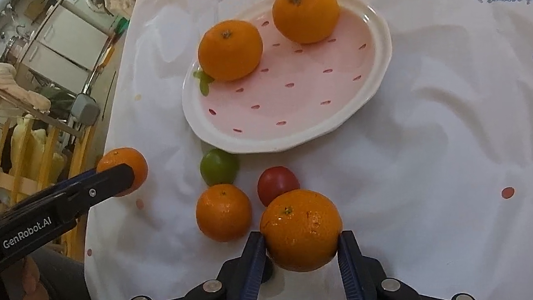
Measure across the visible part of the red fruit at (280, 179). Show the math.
Actual size ~ 2.9 cm
Edge pixels: (257, 192), (293, 173)
Size in the image = sqrt((293 - 257)**2 + (192 - 173)**2) = 41 px
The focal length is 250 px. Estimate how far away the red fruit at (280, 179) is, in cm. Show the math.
Distance from the camera = focal length * actual size / size in the image = 250 * 2.9 / 41 = 17.7 cm
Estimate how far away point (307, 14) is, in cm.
18.3
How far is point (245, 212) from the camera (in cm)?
17.2
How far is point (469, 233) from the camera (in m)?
0.13
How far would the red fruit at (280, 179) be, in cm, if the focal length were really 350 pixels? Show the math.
Distance from the camera = focal length * actual size / size in the image = 350 * 2.9 / 41 = 24.8 cm
